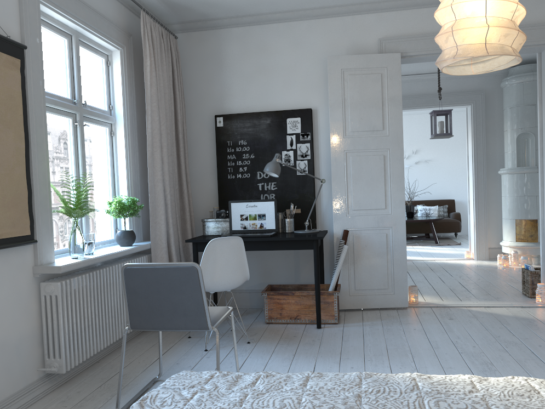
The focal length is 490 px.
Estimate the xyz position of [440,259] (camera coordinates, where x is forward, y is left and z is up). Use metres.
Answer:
(7.46, -2.59, -0.84)

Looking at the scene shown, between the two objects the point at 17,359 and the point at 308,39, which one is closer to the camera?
the point at 17,359

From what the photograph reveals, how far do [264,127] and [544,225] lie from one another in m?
2.78

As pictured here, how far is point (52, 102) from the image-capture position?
10.5 ft

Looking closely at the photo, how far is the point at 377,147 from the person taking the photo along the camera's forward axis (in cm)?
445

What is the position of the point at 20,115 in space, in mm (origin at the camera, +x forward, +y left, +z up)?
(2726, 1410, 498)

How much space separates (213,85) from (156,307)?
2.89 meters

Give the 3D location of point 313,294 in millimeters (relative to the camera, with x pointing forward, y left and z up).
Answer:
(4076, -341, -759)

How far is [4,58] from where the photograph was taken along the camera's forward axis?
2615 millimetres

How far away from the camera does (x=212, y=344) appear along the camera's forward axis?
3.65 metres

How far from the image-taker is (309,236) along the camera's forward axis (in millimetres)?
4007

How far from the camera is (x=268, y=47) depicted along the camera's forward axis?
471cm

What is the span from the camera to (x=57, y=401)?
8.90ft

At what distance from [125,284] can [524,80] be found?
6233 mm

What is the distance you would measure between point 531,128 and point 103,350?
604 cm

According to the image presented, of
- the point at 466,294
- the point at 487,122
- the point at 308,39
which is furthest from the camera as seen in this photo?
the point at 487,122

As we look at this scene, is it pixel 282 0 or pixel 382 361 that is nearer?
pixel 382 361

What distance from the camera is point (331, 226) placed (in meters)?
4.65

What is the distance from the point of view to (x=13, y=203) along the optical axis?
2.64 meters

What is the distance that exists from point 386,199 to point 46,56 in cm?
298

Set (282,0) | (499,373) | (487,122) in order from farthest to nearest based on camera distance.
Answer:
(487,122)
(282,0)
(499,373)

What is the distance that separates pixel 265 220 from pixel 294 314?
2.84 feet

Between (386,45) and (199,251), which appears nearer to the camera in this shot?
(199,251)
